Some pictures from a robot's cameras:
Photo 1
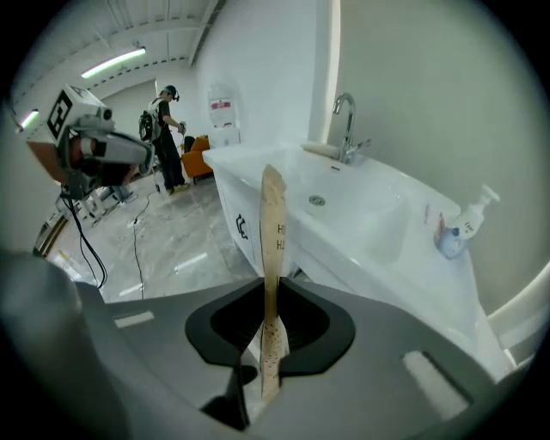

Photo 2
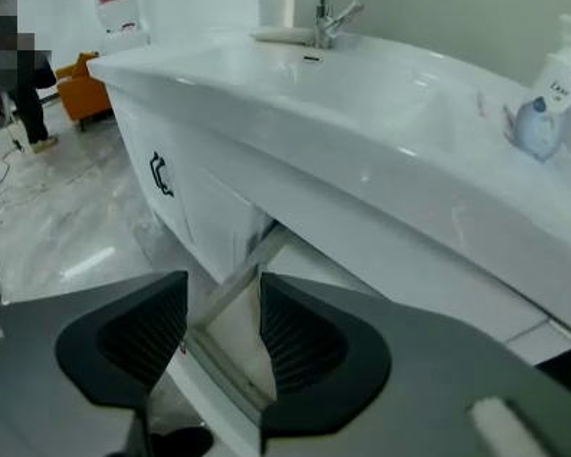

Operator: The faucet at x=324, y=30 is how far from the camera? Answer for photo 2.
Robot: As far as I can tell, the faucet at x=324, y=30 is 39.1 centimeters from the camera.
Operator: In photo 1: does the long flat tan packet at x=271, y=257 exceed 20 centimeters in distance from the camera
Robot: no
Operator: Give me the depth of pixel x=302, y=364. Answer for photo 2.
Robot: Pixel x=302, y=364 lies at roughly 8.8 centimeters from the camera.
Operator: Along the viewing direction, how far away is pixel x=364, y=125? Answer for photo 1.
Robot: The z-distance from the camera to pixel x=364, y=125 is 50.6 centimeters.
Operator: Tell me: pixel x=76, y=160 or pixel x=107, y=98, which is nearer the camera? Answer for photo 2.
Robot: When pixel x=76, y=160 and pixel x=107, y=98 are compared by distance to the camera, the closer is pixel x=76, y=160.
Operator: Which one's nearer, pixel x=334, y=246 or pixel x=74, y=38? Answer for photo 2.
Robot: In the depth comparison of pixel x=334, y=246 and pixel x=74, y=38, the closer one is pixel x=334, y=246.
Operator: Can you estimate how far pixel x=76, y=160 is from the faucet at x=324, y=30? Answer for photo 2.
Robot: The 3D distance between the faucet at x=324, y=30 and pixel x=76, y=160 comes to 187.6 centimeters.
